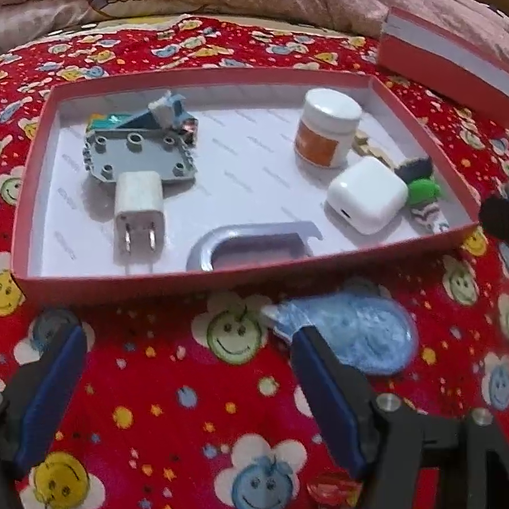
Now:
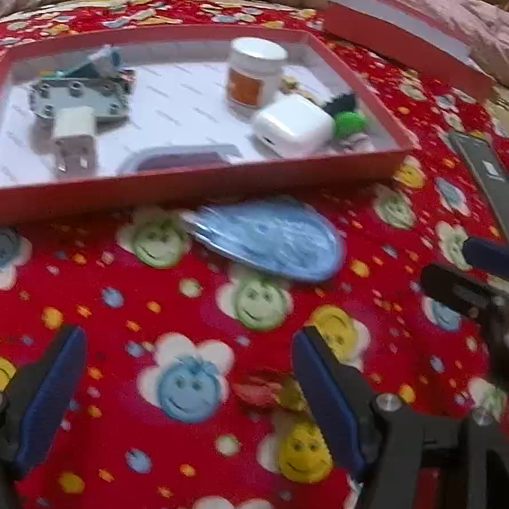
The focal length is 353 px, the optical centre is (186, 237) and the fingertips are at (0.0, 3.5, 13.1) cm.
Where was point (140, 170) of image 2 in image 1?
[217, 260]
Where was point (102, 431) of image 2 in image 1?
out of view
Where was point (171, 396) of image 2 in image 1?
[245, 496]
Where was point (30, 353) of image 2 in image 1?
[97, 451]
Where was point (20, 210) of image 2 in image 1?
[83, 298]
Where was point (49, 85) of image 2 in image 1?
[105, 137]
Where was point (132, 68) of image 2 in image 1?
[194, 116]
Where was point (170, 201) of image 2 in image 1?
[246, 286]
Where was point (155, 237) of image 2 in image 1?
[231, 330]
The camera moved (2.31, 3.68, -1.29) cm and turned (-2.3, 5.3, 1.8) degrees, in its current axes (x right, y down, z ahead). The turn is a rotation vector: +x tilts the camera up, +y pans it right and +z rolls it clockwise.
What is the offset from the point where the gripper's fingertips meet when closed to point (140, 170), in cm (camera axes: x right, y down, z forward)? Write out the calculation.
Same point in image 1: (217, 260)
Lens distortion: small
With the camera's turn undone = (217, 260) rotated by (2.3, -5.3, -1.8) degrees = (185, 245)
Parallax in y = 245 − 170 = 75 px
Pixels from centre = 245 − 237 = 8 px
Depth = (focal length × move down − pixels from centre × move ahead) / parallax = (353 × 3.68 − 8 × (-1.29)) / 75 = (1299.04 − (-10.32)) / 75 = 1309.36 / 75 = 17.5 cm
Right of the camera = (x − centre x) × depth / focal length = (140 − 186) × 17.5 / 353 = -2.3 cm
Down from the camera = (y − centre y) × depth / focal length = (170 − 237) × 17.5 / 353 = -3.3 cm
From the fingertips = (right, down, depth) − fingertips = (-2.3, -3.3, 17.5) − (0.0, 3.5, 13.1) = (-2.3, -6.8, 4.4) cm
Between the fingers? no
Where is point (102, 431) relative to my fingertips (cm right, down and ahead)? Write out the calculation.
Same point in image 1: out of view, so can't triangulate
Depth by eye ≈ 12.5 cm
Right of the camera ≈ -3.4 cm
Down from the camera ≈ 7.9 cm
From the fingertips = (right, down, depth) − fingertips = (-3.4, 7.9, 12.5) − (0.0, 3.5, 13.1) = (-3.4, 4.4, -0.6) cm
Between the fingers? no
